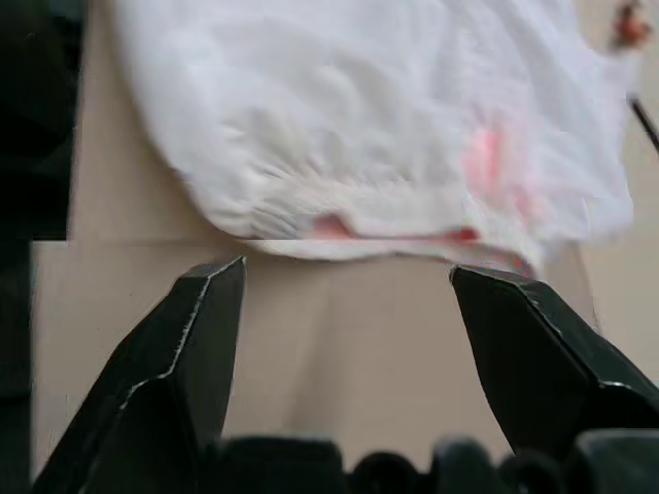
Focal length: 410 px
the surface at [193, 313] depth estimate:
6.6 cm
the surface at [361, 257] z-depth:
18.5 cm
the surface at [151, 383] range from camera:
5.7 cm
extra depth of the surface at [490, 141] over the surface at [98, 75]:
9.9 cm
which farther the surface at [103, 184] or the surface at [136, 353]:
the surface at [103, 184]
point-to-point distance the surface at [151, 383]–the surface at [136, 353]:
0.6 cm
